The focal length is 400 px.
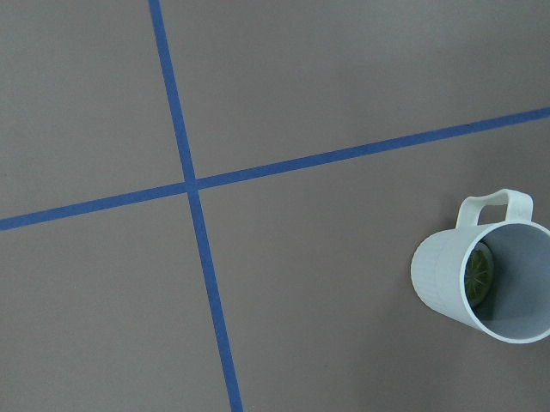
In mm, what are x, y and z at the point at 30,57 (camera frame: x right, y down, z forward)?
(-222, -137, 361)

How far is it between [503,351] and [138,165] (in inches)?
14.47

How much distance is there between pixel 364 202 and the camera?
0.365 meters

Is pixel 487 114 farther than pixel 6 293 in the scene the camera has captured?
Yes

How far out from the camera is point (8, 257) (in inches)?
13.52

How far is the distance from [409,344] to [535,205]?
0.177 m

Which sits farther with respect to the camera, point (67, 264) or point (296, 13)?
point (296, 13)

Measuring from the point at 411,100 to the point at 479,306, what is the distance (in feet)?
0.644

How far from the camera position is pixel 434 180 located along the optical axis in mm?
370

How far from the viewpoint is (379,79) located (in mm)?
376

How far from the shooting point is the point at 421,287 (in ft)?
1.111

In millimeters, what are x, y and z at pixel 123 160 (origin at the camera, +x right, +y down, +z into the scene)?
(-136, -42, 356)

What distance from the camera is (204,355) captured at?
13.56 inches

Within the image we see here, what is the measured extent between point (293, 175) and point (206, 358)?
177 mm

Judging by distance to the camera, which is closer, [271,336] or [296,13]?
[271,336]

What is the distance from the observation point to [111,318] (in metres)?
0.343

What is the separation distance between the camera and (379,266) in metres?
0.360

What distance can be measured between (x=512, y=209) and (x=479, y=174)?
9.3cm

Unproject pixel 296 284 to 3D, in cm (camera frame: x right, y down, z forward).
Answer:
(1.9, 6.8, 35.4)

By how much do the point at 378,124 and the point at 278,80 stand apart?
10.2 centimetres

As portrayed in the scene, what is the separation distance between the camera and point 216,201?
0.358m
